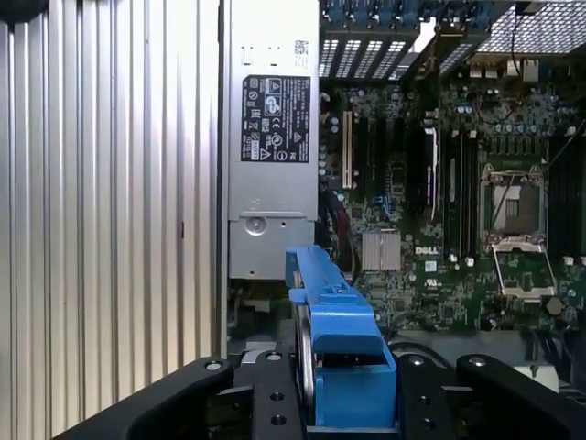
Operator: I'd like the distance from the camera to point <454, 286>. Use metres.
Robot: 0.415 metres
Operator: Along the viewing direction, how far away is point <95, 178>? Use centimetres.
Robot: 43.0 centimetres
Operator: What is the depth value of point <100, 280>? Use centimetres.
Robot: 42.8 centimetres
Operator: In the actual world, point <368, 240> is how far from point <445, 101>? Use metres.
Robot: 0.184 metres
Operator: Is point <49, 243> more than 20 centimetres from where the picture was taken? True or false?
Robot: true
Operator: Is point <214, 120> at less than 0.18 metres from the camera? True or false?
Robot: false
